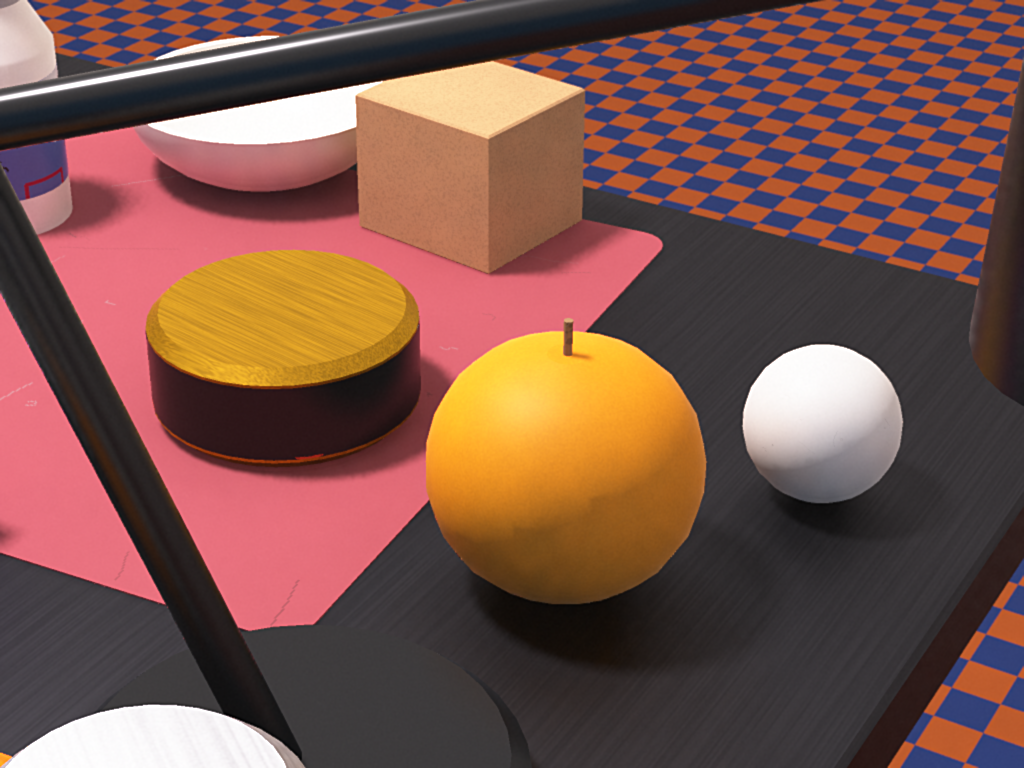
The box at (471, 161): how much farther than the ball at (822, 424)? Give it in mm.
134
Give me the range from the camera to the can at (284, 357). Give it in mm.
613
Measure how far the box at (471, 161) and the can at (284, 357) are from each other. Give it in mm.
136
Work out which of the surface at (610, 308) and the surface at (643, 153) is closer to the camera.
surface at (610, 308)
